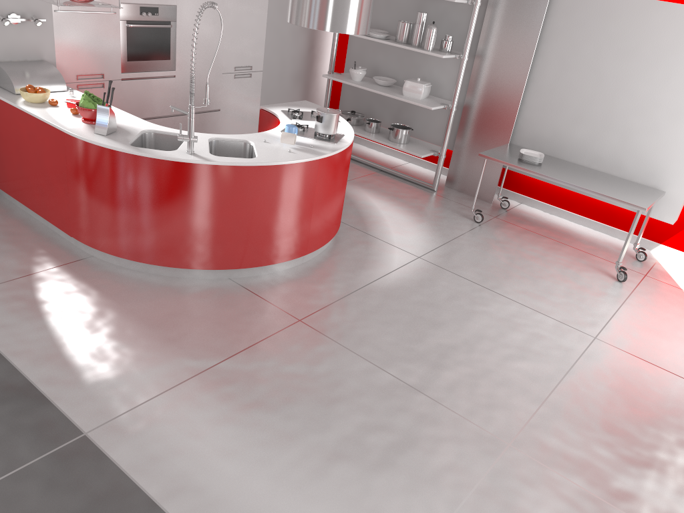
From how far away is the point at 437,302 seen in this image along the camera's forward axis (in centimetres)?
435

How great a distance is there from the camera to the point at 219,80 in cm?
629

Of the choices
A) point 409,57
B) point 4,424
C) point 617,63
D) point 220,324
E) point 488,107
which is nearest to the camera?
point 4,424

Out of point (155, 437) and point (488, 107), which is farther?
point (488, 107)

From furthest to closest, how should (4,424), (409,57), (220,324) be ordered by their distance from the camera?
(409,57) > (220,324) > (4,424)

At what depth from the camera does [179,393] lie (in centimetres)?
311

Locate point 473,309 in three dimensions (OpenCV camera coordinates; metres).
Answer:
(0.97, 0.39, 4.34)

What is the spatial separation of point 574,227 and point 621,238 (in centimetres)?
46

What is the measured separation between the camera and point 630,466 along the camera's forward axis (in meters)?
3.11

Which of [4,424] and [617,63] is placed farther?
[617,63]

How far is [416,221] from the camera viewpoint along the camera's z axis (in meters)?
5.69

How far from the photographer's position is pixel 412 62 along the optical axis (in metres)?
6.64

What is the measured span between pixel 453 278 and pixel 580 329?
1.00 metres

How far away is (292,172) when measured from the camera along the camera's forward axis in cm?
404

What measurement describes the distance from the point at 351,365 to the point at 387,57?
4.43 metres

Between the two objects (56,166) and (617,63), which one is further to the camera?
(617,63)

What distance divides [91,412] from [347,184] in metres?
3.96

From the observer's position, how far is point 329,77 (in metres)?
6.69

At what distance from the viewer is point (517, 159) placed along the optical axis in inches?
221

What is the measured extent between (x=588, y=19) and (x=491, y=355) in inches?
137

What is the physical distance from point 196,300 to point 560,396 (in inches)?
93.3

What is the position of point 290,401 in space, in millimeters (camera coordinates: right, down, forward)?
(-274, 777, 3182)

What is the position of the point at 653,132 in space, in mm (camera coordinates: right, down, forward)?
(2811, -1118, 5344)
